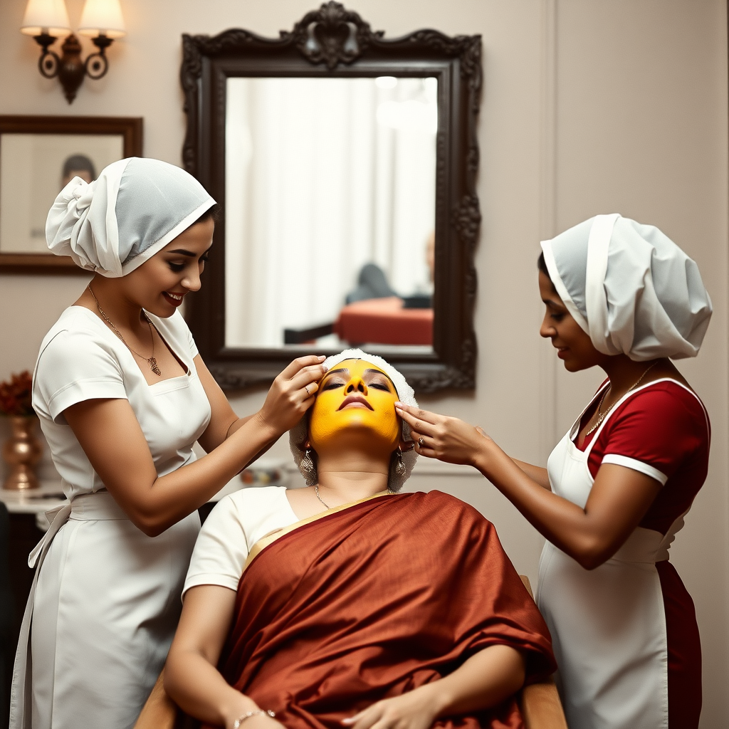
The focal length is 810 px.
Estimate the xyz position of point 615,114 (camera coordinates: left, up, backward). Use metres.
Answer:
(-1.01, 1.01, -3.29)

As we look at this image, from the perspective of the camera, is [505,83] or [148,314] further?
[505,83]

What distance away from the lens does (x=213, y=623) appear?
5.40ft

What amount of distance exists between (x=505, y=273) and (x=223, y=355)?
3.99 ft

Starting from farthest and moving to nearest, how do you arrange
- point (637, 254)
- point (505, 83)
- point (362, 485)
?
point (505, 83) > point (362, 485) > point (637, 254)

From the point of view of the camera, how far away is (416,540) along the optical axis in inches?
66.4

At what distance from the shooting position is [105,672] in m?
1.71

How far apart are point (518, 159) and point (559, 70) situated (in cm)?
39

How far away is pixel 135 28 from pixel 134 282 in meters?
2.06

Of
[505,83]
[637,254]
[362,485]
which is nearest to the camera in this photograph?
[637,254]

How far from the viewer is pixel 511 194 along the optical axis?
332 cm

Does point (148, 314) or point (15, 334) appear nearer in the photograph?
point (148, 314)

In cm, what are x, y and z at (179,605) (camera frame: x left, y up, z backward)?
(43, -55, -187)

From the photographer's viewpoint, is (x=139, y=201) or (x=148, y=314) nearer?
(x=139, y=201)

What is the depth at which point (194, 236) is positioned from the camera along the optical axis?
5.70ft

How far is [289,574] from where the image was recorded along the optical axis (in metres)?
1.64

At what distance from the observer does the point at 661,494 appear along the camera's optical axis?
64.3 inches

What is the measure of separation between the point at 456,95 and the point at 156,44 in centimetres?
125

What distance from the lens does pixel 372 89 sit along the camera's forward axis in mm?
3303

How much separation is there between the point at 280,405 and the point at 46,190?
2170mm

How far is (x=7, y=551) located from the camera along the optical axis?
7.38 ft

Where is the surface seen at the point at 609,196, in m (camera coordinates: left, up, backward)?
(-0.99, 0.68, -3.31)

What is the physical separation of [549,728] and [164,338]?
3.95 feet
